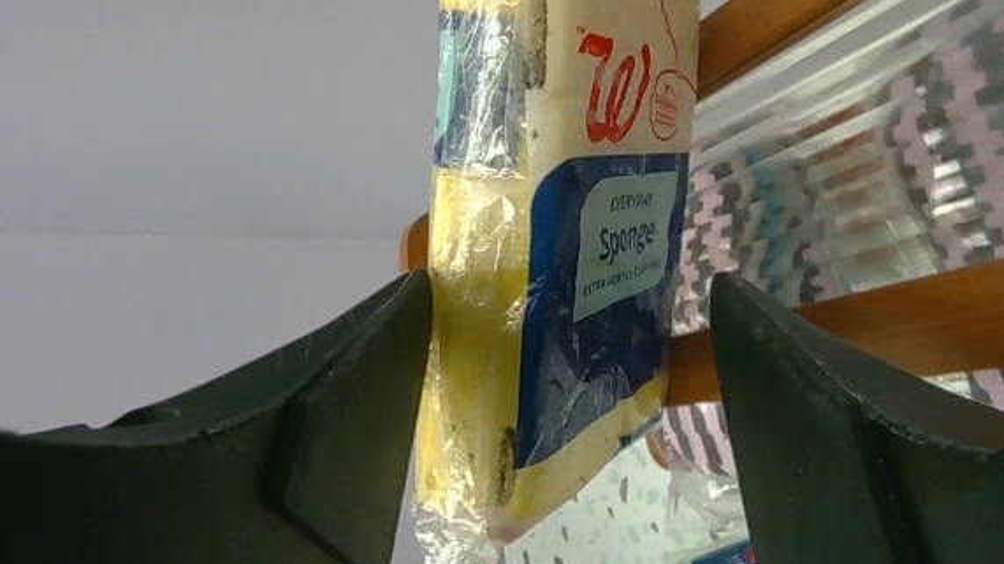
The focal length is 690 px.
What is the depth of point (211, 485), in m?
0.061
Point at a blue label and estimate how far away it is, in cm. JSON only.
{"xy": [607, 213], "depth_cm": 14.7}
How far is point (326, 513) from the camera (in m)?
0.087
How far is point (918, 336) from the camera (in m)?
0.137
